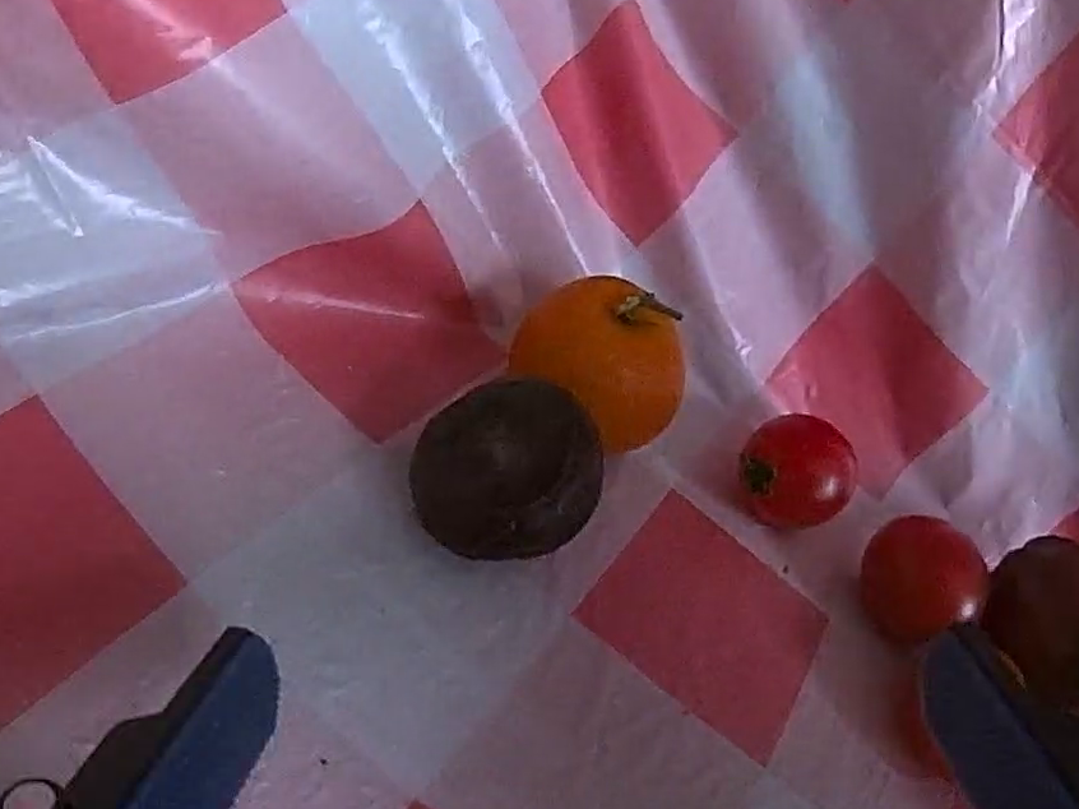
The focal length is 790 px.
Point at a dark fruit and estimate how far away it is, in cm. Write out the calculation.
Pixel: (510, 465)
Endpoints: (410, 468), (602, 468)
Size in the image = 602 − 410 = 192 px
Physical size ≈ 4.0 cm
Depth = focal length × physical size ÷ size in the image = 790 × 4.0 ÷ 192 = 16.5 cm
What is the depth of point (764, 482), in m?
0.204
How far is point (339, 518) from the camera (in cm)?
15.6
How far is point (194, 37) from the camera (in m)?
0.133
